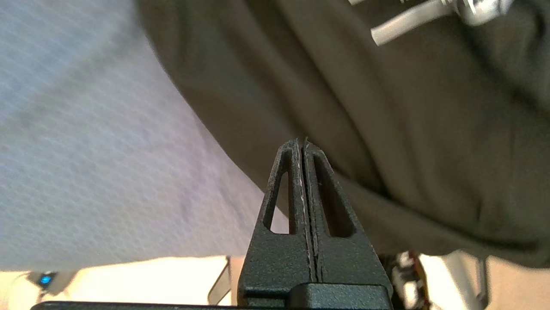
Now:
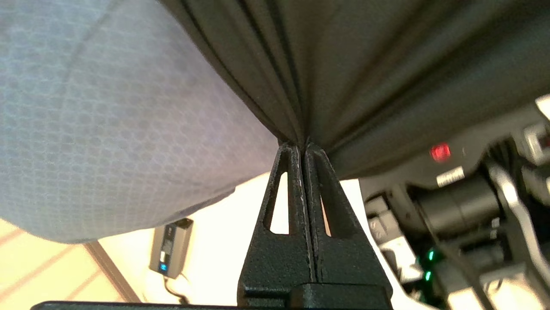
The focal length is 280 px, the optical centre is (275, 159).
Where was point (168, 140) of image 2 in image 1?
[134, 235]
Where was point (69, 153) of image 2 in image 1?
[42, 223]
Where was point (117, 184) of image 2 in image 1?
[72, 252]
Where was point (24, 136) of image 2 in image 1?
[7, 203]
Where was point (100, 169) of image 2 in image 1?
[64, 239]
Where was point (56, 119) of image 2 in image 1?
[46, 200]
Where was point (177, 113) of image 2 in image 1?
[149, 222]
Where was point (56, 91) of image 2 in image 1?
[58, 184]
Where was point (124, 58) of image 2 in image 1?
[125, 182]
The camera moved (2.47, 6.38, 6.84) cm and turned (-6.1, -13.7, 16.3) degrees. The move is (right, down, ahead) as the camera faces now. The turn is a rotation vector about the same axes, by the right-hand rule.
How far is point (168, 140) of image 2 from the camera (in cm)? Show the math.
In image 1: (134, 235)
Lens distortion: small
Corrected for the turn = (134, 235) rotated by (6.1, 13.7, -16.3) degrees = (232, 223)
Parallax in y = 223 - 140 = 83 px
Pixels from centre = 223 - 159 = 64 px
Depth = (focal length · move down - pixels from centre · move ahead) / parallax = (280 · 6.38 - 64 · 6.84) / 83 = (1786.4 - 437.76) / 83 = 1348.64 / 83 = 16.2 cm
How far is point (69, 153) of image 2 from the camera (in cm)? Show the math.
In image 1: (42, 223)
Lens distortion: small
Corrected for the turn = (42, 223) rotated by (6.1, 13.7, -16.3) degrees = (159, 230)
Parallax in x = 159 - 69 = 90 px
Pixels from centre = 159 - 275 = -116 px
Depth = (focal length · move right - pixels from centre · move ahead) / parallax = (280 · 2.47 - (-116) · 6.84) / 90 = (691.6 - (-793.44)) / 90 = 1485.04 / 90 = 16.5 cm
